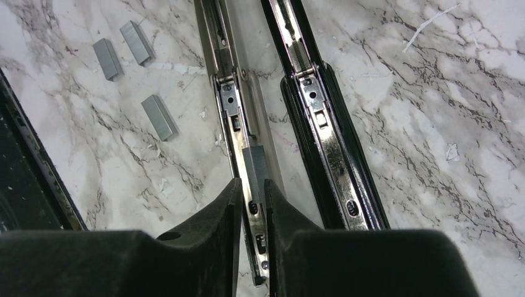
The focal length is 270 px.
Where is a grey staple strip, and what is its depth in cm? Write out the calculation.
Location: (155, 111)
Opposite edges: (148, 97), (169, 136)
Span in the image = √((169 - 148)² + (136 - 97)²) = 44 px
Actual span ≈ 3.6 cm
Depth = focal length × actual span / span in the image = 270 × 3.6 / 44 = 22.1 cm
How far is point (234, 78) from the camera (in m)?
0.177
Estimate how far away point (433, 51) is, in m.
0.171
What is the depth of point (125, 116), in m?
0.225
